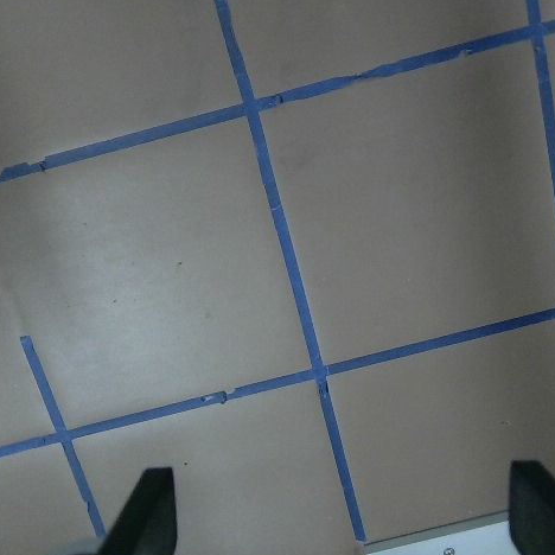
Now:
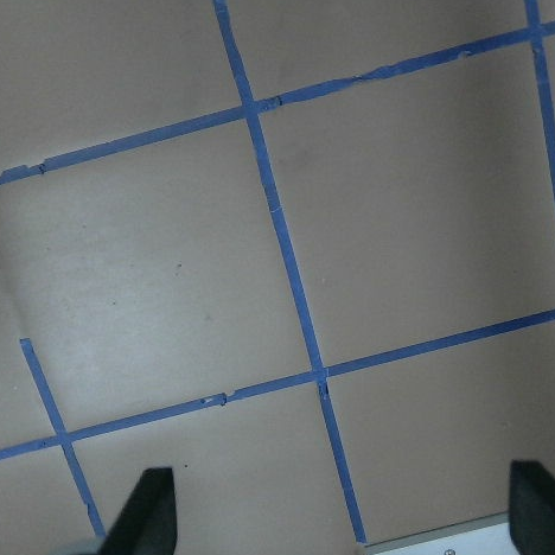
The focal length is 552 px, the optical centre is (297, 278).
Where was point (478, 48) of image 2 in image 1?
[479, 46]
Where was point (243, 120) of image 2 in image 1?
[244, 118]
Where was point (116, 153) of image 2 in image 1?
[117, 151]
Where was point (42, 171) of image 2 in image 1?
[42, 168]
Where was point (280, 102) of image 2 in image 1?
[281, 100]
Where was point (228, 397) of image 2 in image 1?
[228, 395]
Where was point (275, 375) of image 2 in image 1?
[275, 373]
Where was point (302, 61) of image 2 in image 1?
[303, 59]
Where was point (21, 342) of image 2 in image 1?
[22, 339]
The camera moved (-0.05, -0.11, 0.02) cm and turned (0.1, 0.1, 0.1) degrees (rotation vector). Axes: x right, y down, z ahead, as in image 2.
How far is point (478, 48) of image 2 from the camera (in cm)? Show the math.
Match in image 1: (479, 46)
Lens distortion: small
With the camera's turn undone = (479, 46) rotated by (-0.1, -0.1, -0.1) degrees = (477, 47)
Parallax in x = 477 - 478 = -1 px, too small to triangulate
Depth by eye: about 44.1 cm
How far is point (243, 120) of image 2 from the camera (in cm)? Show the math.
Match in image 1: (244, 118)
Lens distortion: small
With the camera's turn undone = (244, 118) rotated by (-0.1, -0.1, -0.1) degrees = (243, 119)
Parallax in y = 119 - 120 = -1 px, too small to triangulate
Depth by eye: about 45.0 cm
